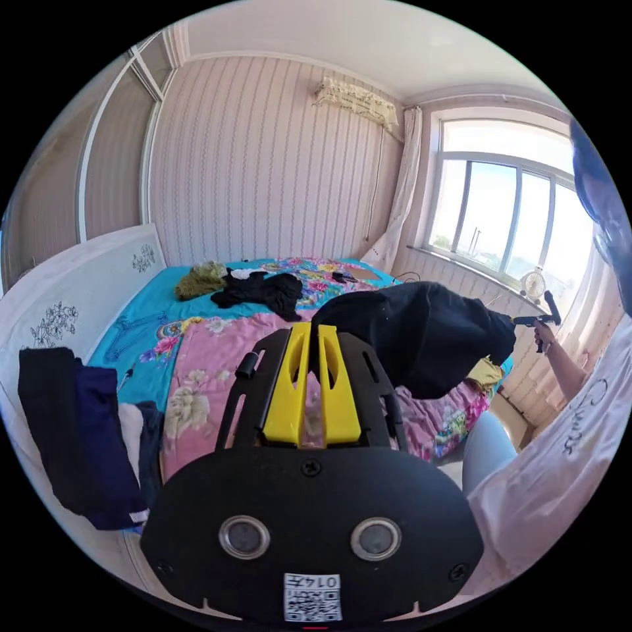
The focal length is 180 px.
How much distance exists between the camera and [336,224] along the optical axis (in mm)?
2095

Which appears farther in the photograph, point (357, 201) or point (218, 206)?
point (357, 201)

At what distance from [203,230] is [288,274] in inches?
44.61

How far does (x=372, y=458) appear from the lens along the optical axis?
0.159 feet

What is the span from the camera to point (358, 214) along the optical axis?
6.918ft

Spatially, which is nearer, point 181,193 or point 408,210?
point 181,193

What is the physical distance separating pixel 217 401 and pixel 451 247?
2790 millimetres

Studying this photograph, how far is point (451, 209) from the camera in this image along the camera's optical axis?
1792mm

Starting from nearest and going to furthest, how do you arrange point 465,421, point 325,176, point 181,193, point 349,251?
point 465,421
point 181,193
point 325,176
point 349,251

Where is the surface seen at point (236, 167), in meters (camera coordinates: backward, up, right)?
(-1.348, 1.553, -0.814)

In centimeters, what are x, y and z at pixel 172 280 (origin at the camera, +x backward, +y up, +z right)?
(-128.4, 36.9, -126.3)

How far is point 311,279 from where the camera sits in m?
1.53

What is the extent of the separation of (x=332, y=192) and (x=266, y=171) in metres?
0.80

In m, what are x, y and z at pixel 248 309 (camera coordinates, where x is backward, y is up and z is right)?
(-1.007, 0.081, -0.395)

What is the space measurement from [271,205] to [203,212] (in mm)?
725

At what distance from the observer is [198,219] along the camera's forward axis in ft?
4.86

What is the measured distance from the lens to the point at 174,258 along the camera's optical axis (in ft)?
5.13

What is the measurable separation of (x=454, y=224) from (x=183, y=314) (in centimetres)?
299.4

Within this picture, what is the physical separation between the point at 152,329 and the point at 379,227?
2713mm

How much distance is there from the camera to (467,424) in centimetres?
53.4

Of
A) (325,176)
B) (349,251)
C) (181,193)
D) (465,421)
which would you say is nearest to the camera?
(465,421)

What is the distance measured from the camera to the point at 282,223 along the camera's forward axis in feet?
6.11

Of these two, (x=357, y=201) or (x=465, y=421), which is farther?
(x=357, y=201)
